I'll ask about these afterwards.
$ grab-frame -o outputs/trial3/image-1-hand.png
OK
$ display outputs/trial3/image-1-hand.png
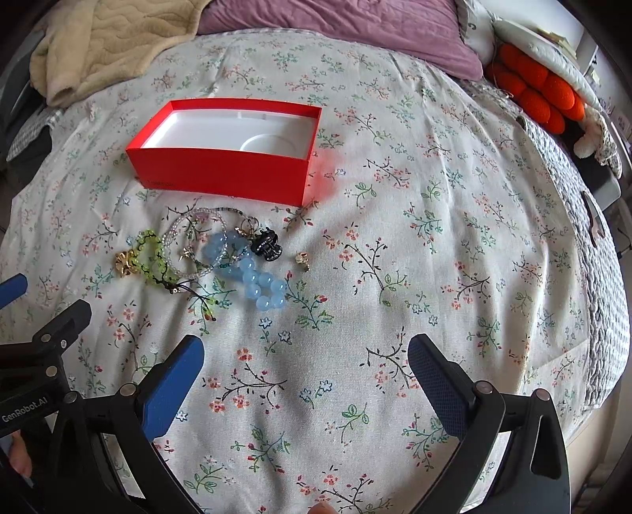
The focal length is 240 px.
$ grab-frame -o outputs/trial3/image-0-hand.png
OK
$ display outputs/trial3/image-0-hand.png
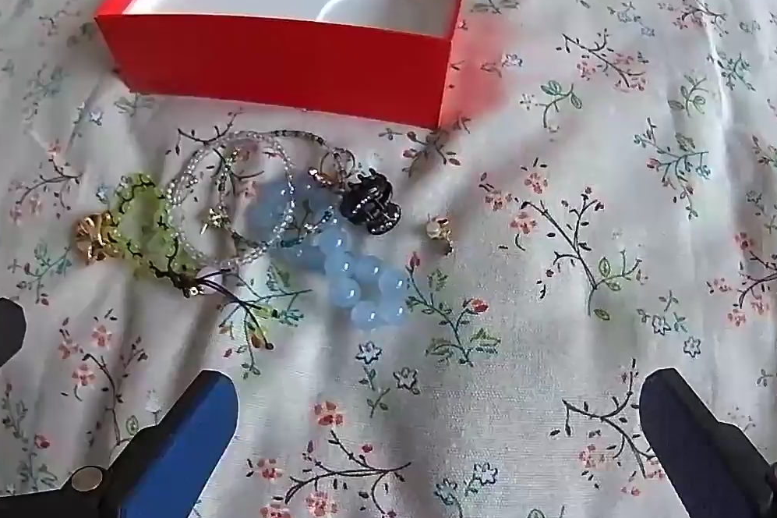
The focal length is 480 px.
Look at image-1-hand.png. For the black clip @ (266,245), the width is 25 millimetres.
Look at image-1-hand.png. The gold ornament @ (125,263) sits 174 millimetres from the camera.
